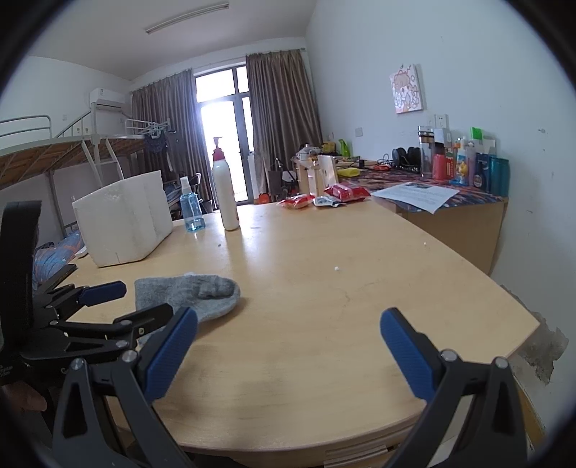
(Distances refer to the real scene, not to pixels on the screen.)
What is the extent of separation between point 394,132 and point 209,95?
3348 millimetres

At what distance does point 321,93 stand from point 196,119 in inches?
82.84

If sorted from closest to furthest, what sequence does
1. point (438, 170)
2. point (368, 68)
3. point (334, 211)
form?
point (334, 211) → point (438, 170) → point (368, 68)

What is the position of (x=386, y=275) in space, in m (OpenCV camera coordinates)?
(0.114, 0.035, 0.239)

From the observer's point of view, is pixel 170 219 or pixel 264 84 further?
pixel 264 84

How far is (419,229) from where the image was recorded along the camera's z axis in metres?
0.345

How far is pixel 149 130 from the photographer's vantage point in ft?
7.531

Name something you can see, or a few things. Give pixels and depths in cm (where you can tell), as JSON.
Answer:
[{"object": "table", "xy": [324, 259], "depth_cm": 29.3}, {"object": "balcony door", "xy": [227, 149]}]

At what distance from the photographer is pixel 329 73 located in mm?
2162

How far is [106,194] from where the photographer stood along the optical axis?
0.982 feet

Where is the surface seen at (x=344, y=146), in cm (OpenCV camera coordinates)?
(62.6, -109.8, 223.1)

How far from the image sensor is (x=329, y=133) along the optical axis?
9.382 feet

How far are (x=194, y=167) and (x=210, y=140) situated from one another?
545mm

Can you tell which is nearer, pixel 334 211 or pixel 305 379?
pixel 305 379

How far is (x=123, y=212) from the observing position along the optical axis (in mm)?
319

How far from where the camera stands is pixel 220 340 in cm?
17.9

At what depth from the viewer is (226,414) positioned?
0.364 ft

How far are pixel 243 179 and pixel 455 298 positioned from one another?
12.712ft
